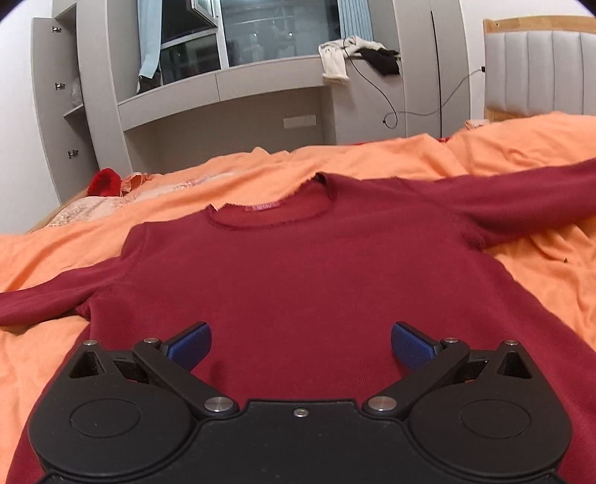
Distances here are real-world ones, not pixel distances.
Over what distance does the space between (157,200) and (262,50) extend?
7.141 feet

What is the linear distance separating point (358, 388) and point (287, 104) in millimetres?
2150

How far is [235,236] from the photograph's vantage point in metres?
0.30

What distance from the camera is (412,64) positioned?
4.400 ft

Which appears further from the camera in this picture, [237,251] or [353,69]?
[353,69]

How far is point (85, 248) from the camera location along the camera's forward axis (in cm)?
36.7

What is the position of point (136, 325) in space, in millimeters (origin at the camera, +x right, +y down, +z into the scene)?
(-137, 55, 196)

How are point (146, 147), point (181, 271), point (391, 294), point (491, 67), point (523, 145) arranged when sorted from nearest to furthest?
point (391, 294) < point (181, 271) < point (523, 145) < point (491, 67) < point (146, 147)

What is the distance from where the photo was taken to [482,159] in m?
0.42

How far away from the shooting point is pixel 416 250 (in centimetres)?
22.8

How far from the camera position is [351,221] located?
0.932 feet

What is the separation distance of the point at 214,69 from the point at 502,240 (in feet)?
7.92

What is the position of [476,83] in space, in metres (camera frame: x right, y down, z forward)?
(1.165, -1.174, 1.331)

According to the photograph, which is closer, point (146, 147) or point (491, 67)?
point (491, 67)

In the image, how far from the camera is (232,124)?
1.92 metres

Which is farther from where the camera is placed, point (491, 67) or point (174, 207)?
point (491, 67)

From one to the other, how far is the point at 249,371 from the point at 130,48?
2.29 meters

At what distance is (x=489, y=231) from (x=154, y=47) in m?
2.25

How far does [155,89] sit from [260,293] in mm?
1746

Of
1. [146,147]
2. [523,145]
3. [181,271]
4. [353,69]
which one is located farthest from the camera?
[146,147]

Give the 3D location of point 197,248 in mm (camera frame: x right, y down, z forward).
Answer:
(-116, -11, 291)

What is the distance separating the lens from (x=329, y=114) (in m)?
1.64

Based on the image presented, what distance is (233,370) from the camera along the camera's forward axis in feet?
0.54
